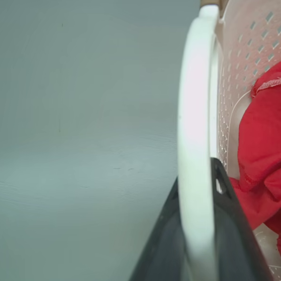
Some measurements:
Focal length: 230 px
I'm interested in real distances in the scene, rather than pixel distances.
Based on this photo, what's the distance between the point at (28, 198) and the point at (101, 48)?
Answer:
272 millimeters
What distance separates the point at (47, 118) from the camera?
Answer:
422 millimeters
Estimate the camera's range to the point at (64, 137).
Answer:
410 millimeters
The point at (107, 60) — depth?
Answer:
423 millimeters
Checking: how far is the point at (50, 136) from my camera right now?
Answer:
415 millimeters
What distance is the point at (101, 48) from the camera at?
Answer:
429 millimeters
